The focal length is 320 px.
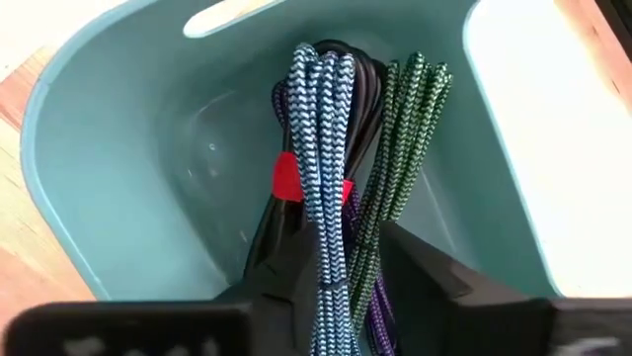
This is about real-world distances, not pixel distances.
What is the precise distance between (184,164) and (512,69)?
0.189 metres

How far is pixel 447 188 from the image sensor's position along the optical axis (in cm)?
18.5

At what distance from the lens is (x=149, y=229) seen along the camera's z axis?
15.6cm

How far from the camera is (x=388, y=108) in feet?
0.417

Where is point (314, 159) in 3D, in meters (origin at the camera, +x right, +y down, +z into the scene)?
(-0.002, -0.006, 0.111)

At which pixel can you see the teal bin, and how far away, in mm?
[118, 178], 149 mm

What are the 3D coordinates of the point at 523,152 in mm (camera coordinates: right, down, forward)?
(123, -15, 193)

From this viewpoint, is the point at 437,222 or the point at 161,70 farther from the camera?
the point at 437,222

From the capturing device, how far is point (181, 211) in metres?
0.158

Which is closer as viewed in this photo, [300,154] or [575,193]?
[300,154]

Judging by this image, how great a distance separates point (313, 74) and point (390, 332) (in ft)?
0.391

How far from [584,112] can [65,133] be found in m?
0.286

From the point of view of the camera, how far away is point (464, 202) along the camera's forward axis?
185mm

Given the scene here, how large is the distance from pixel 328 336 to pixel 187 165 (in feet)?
0.333

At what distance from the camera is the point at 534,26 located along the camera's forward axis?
18.4 centimetres

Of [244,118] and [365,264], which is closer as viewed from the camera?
[365,264]

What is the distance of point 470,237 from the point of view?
0.191m

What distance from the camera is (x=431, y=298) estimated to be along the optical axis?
0.066 metres

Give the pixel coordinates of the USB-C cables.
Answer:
[321,119]
